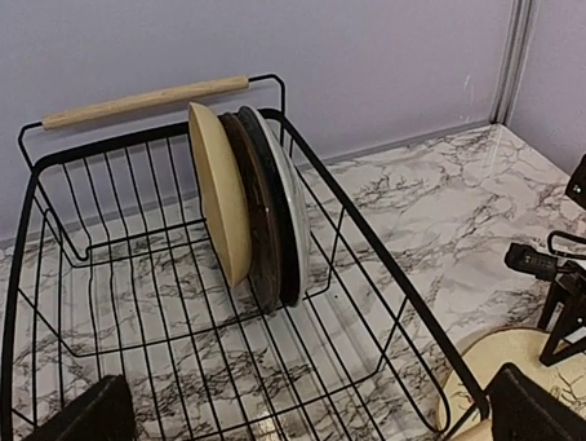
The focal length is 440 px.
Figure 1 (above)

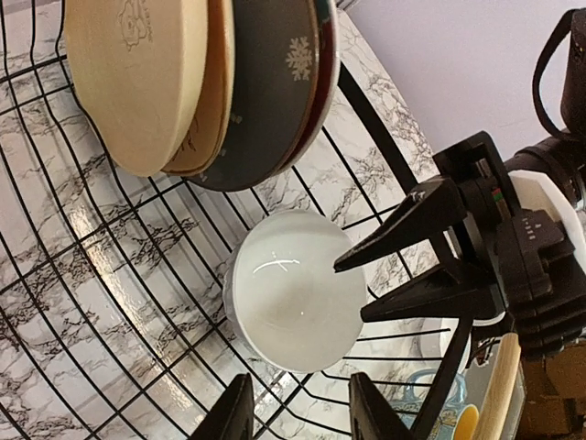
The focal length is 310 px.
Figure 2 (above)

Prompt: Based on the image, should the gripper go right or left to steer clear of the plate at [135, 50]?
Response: right

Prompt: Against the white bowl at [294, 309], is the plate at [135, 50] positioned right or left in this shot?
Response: left

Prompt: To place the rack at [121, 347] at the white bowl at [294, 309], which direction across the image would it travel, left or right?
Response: right

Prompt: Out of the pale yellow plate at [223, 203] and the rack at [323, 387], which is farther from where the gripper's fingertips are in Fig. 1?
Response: rack

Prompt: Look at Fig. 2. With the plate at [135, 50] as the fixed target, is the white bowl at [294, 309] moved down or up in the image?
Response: up

